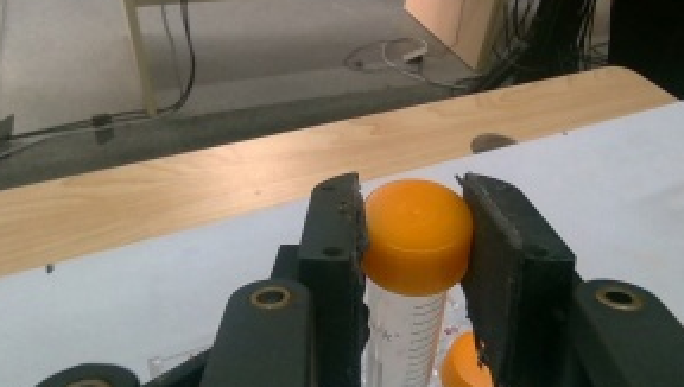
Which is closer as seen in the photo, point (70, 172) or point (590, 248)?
point (590, 248)

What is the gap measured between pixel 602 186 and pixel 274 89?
1.429 m

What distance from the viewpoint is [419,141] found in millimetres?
448

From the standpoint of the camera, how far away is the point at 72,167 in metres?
1.361

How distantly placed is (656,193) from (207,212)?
1.111 feet

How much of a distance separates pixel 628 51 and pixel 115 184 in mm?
1356

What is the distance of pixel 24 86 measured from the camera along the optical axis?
1.637 metres

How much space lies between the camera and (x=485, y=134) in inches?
18.22

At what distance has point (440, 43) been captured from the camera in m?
2.069

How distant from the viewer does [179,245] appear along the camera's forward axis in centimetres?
31.7

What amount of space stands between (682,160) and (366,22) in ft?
6.174

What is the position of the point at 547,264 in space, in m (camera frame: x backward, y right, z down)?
(-0.076, 0.031, 0.011)

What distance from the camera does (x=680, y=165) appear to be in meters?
0.419

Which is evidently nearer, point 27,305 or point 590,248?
point 27,305

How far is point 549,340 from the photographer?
0.080m

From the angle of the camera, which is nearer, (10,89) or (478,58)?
(10,89)

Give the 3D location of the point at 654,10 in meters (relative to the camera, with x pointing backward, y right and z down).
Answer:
(-1.221, 0.750, -0.439)

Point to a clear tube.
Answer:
(416, 238)
